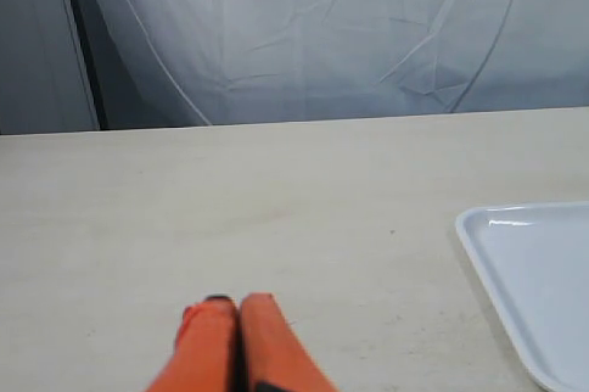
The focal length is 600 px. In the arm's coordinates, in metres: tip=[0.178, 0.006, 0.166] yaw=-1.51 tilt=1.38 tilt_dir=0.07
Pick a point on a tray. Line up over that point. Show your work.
Tray: at (549, 284)
Where the gripper would land: below the image
Gap right in the image: about 0.216 m
Gap up in the image: about 0.243 m
Image right, in the arm's axes = (cos(yaw), sin(yaw)) = (cos(-1.51), sin(-1.51)) = (0.061, -0.998)
Image up, in the arm's axes = (-sin(yaw), cos(yaw)) = (0.998, 0.061)
Move = gap right * image right + gap up * image up = 0.216 * (0.061, -0.998) + 0.243 * (0.998, 0.061) = (0.256, -0.201) m
Target = tip + move = (0.178, 0.006) + (0.256, -0.201) = (0.434, -0.195) m
Length of the move = sqrt(0.256^2 + (-0.201)^2) = 0.325 m
Lined up to begin with (within 0.02 m)? 0.325 >= 0.02, so no
